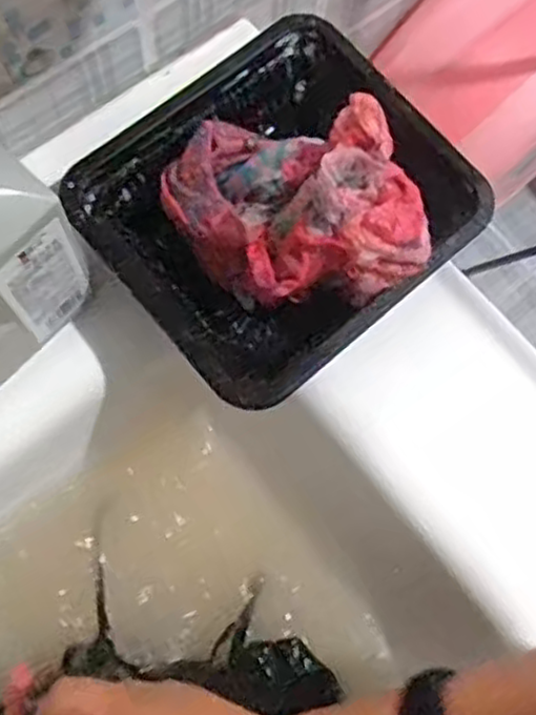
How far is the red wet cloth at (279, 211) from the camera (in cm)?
41.1
